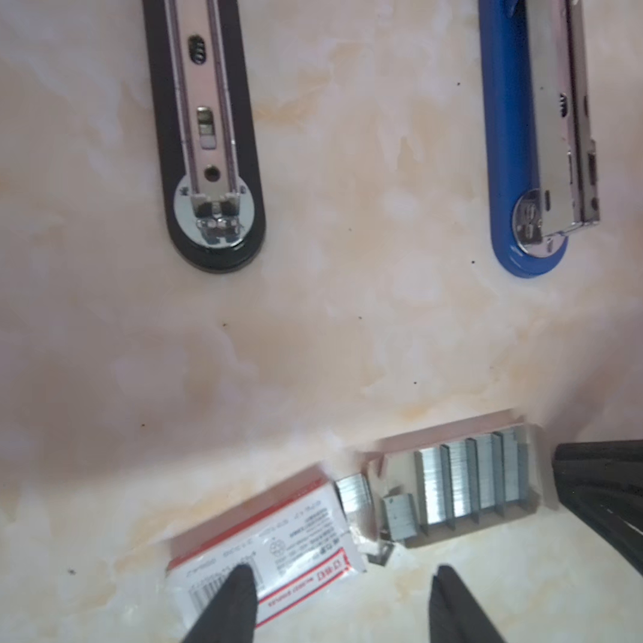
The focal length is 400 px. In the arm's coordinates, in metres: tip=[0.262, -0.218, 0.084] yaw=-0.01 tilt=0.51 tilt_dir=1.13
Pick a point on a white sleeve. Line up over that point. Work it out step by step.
White sleeve: at (297, 547)
Going straight down, the gripper lands at: (297, 495)
Error right in the picture ≈ -0.001 m
Error up in the picture ≈ -0.018 m
Picture right, in the arm's axes = (cos(yaw), sin(yaw)) = (cos(-0.01), sin(-0.01)) = (1.000, -0.010)
Picture up, in the arm's axes = (-sin(yaw), cos(yaw)) = (0.010, 1.000)
Move = error right × picture right + error up × picture up = -0.001 × (1.000, -0.010) + (-0.018) × (0.010, 1.000) = (-0.001, -0.018) m
New position = tip + move = (0.262, -0.218) + (-0.001, -0.018) = (0.261, -0.236) m
Length of the move = √((-0.001)² + (-0.018)²) = 0.018 m
Lined up before moving (within 0.02 m)? 0.018 < 0.02, so yes
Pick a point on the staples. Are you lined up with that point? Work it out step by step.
Staples: at (471, 483)
Going straight down, the gripper lands at: (297, 495)
Error right in the picture ≈ 0.080 m
Error up in the picture ≈ -0.002 m
Picture right, in the arm's axes = (cos(yaw), sin(yaw)) = (cos(-0.01), sin(-0.01)) = (1.000, -0.010)
Picture up, in the arm's axes = (-sin(yaw), cos(yaw)) = (0.010, 1.000)
Move = error right × picture right + error up × picture up = 0.080 × (1.000, -0.010) + (-0.002) × (0.010, 1.000) = (0.080, -0.003) m
New position = tip + move = (0.262, -0.218) + (0.080, -0.003) = (0.342, -0.221) m
Length of the move = √(0.080² + (-0.003)²) = 0.080 m
Lined up (within 0.02 m)? 0.080 ≥ 0.02, so no
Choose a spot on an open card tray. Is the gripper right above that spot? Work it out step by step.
Open card tray: at (453, 433)
Going straight down, the gripper lands at: (297, 495)
Error right in the picture ≈ 0.073 m
Error up in the picture ≈ 0.019 m
Picture right, in the arm's axes = (cos(yaw), sin(yaw)) = (cos(-0.01), sin(-0.01)) = (1.000, -0.010)
Picture up, in the arm's axes = (-sin(yaw), cos(yaw)) = (0.010, 1.000)
Move = error right × picture right + error up × picture up = 0.073 × (1.000, -0.010) + 0.019 × (0.010, 1.000) = (0.073, 0.018) m
New position = tip + move = (0.262, -0.218) + (0.073, 0.018) = (0.335, -0.200) m
Length of the move = √(0.073² + 0.018²) = 0.075 m
Lined up (within 0.02 m)? 0.075 ≥ 0.02, so no
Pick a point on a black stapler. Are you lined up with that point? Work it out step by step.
Black stapler: at (206, 124)
Going straight down, the gripper lands at: (297, 495)
Error right in the picture ≈ -0.032 m
Error up in the picture ≈ 0.122 m
Picture right, in the arm's axes = (cos(yaw), sin(yaw)) = (cos(-0.01), sin(-0.01)) = (1.000, -0.010)
Picture up, in the arm's axes = (-sin(yaw), cos(yaw)) = (0.010, 1.000)
Move = error right × picture right + error up × picture up = -0.032 × (1.000, -0.010) + 0.122 × (0.010, 1.000) = (-0.031, 0.122) m
New position = tip + move = (0.262, -0.218) + (-0.031, 0.122) = (0.231, -0.096) m
Length of the move = √((-0.031)² + 0.122²) = 0.126 m
Lined up (within 0.02 m)? 0.126 ≥ 0.02, so no
